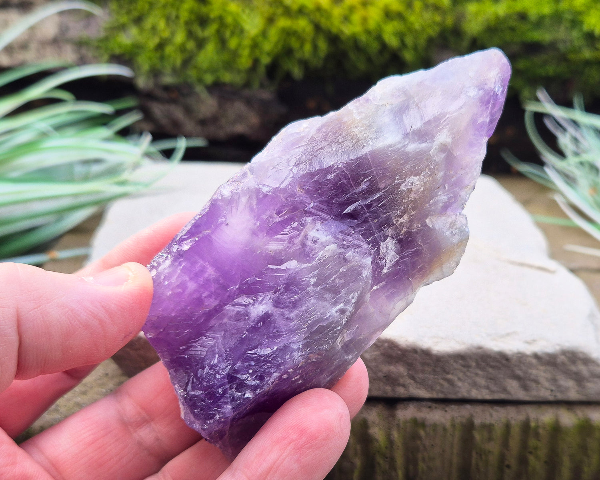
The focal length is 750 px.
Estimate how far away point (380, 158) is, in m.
0.155
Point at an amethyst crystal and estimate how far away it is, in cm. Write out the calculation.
Position in the image: (321, 244)
Endpoints: (180, 400), (501, 52)
Size in pixels = √((501 - 180)² + (400 - 52)²) = 473 px
True size ≈ 9.8 cm
Distance = focal length · true size / size in pixels = 750 · 9.8 / 473 = 15.5 cm
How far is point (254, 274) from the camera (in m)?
0.155
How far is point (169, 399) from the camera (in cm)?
18.0
